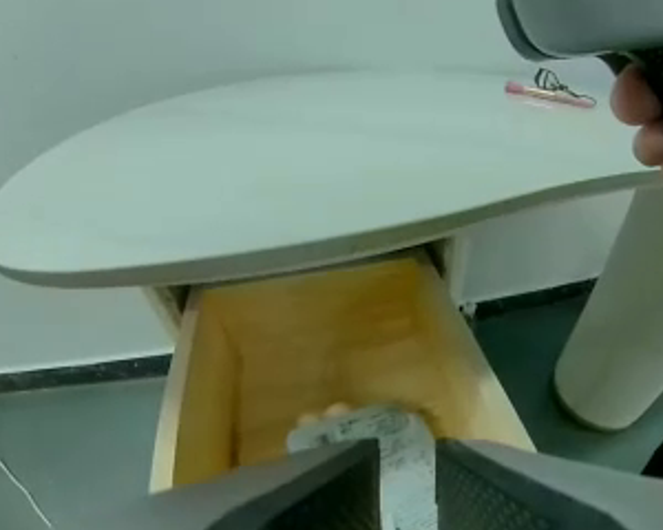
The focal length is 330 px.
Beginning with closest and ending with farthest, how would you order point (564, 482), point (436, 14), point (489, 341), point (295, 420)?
point (564, 482)
point (295, 420)
point (436, 14)
point (489, 341)

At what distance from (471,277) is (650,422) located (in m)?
0.671

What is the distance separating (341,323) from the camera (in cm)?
36.5

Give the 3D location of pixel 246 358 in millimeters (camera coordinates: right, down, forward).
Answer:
(-97, 104, 369)

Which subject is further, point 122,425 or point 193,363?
point 122,425

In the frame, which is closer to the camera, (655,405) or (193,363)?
(193,363)

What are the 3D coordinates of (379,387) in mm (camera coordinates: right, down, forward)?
(45, 124, 321)

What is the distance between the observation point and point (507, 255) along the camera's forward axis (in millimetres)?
852

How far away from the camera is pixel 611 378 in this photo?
0.533 m

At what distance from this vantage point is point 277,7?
0.512m

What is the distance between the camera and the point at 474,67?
591 mm

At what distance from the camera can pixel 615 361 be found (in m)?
0.512

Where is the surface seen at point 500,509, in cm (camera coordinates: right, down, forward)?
(3.9, 6.1, 6.3)

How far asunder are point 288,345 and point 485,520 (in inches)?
12.44

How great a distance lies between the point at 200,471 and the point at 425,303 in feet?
0.744

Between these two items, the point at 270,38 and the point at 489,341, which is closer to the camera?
the point at 270,38

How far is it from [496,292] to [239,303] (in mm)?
836

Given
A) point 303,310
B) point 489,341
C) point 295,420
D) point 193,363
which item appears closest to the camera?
point 193,363

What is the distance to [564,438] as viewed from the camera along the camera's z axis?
0.640m

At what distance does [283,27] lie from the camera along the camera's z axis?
0.534m

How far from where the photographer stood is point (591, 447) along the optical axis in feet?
1.979

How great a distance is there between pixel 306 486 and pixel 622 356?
0.731 meters

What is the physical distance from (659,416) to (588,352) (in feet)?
1.323
